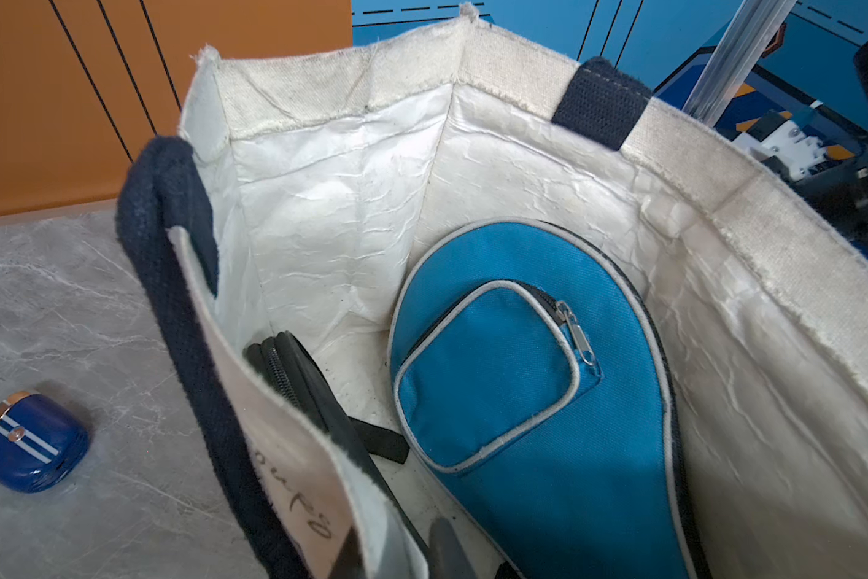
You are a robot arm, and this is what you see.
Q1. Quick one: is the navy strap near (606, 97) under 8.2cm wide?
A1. yes

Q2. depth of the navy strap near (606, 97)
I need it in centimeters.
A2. 20.3cm

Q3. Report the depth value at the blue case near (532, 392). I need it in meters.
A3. 0.232m

